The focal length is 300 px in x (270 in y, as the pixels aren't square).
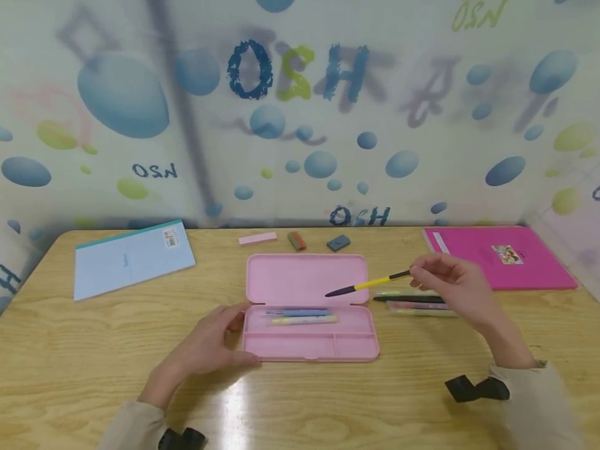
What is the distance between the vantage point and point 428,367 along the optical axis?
0.441 meters

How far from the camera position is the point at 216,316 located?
41.0 centimetres

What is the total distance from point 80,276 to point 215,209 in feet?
0.908

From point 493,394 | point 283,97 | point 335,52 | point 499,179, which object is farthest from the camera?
point 499,179

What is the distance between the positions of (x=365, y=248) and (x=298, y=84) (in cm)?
35.1

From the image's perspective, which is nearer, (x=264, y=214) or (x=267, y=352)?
(x=267, y=352)

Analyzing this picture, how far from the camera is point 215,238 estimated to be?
598mm

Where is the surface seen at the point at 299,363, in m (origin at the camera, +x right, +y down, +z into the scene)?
(-0.002, 0.220, 0.425)

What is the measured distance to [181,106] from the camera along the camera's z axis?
42.6 cm

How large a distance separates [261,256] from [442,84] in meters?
0.409

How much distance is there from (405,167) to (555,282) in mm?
341

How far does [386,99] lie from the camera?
463 mm

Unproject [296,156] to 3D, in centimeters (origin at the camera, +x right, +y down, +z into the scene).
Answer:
(-0.7, -13.8, 53.8)

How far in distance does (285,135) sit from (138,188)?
301 mm

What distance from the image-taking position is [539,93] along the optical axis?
1.556ft

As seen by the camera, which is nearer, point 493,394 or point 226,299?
point 493,394

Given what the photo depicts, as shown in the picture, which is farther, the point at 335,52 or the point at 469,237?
the point at 469,237

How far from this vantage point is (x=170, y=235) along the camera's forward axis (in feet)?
1.937

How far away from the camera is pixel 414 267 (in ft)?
1.317

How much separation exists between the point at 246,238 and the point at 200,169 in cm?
17.6

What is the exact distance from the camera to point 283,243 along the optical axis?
60.3 centimetres

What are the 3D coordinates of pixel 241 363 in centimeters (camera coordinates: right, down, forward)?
(-7.9, 20.7, 39.5)

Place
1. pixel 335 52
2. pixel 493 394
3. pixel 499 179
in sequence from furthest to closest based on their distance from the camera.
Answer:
pixel 499 179 > pixel 335 52 > pixel 493 394
